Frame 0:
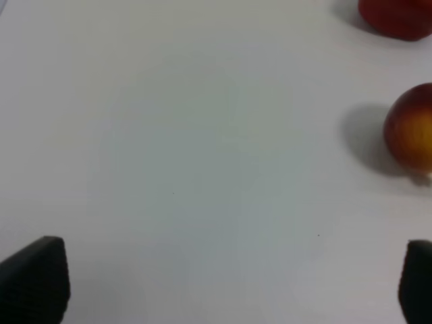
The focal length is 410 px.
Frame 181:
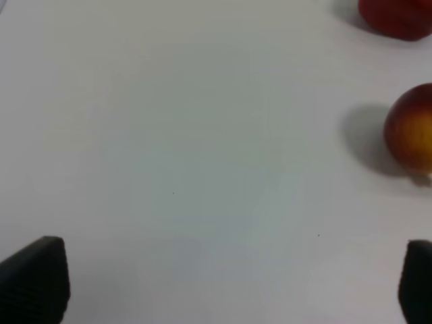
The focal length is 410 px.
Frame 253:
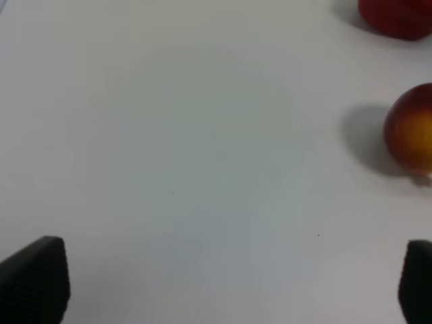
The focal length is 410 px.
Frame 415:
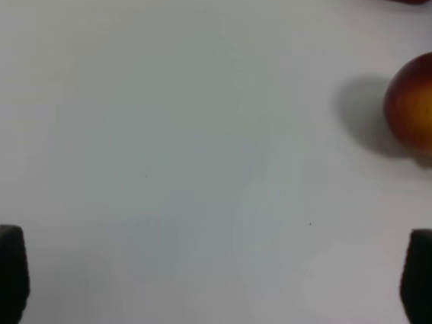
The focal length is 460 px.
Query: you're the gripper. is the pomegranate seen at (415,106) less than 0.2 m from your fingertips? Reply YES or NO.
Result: NO.
